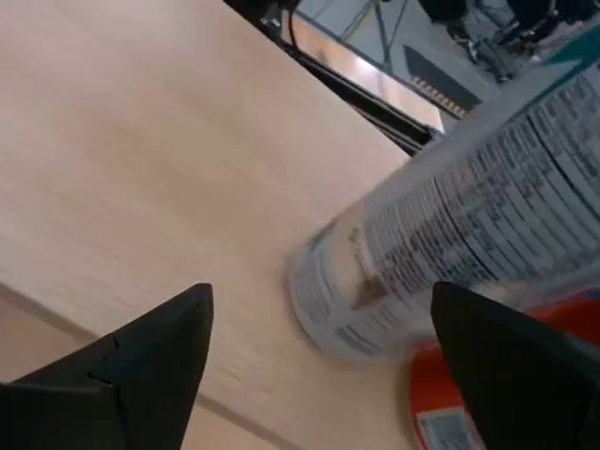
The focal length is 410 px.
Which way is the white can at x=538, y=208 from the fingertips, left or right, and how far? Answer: Roughly 0.048 meters right for the white can at x=538, y=208.
